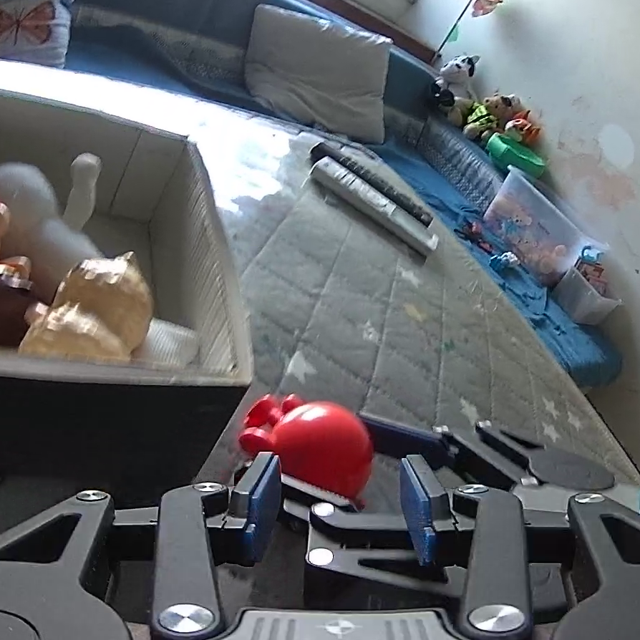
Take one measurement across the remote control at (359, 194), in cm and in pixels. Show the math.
True span ≈ 15.4 cm
Opposite edges: (315, 163), (436, 247)
Span in the image = √((436 - 315)² + (247 - 163)²) = 147 px
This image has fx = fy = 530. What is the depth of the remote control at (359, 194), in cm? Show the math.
Distance = focal length · true span / span in the image = 530 · 15.4 / 147 = 55.5 cm
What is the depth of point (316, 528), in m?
0.17
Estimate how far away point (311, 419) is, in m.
0.22
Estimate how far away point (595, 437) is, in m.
0.47
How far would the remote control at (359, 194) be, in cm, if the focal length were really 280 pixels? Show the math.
Distance = focal length · true span / span in the image = 280 · 15.4 / 147 = 29.3 cm
